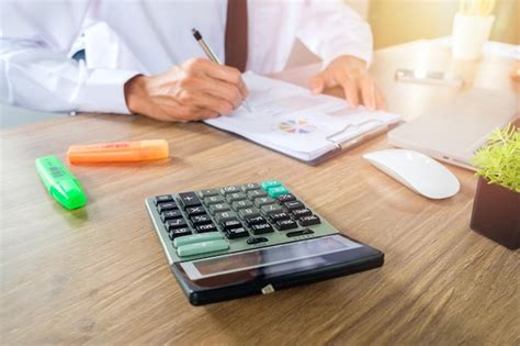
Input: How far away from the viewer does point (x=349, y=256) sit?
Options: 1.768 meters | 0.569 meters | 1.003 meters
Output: 0.569 meters
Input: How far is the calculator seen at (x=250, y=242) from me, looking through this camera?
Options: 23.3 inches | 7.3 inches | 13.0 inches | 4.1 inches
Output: 23.3 inches
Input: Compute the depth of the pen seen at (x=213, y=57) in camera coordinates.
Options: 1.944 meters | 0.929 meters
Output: 0.929 meters
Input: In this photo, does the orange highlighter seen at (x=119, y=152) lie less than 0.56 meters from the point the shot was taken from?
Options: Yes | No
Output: No
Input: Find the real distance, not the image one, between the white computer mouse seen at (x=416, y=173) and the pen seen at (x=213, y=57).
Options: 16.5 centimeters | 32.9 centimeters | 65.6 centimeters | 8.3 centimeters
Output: 32.9 centimeters
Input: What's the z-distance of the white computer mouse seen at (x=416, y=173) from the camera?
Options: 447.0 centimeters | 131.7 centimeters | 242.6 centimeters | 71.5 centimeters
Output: 71.5 centimeters
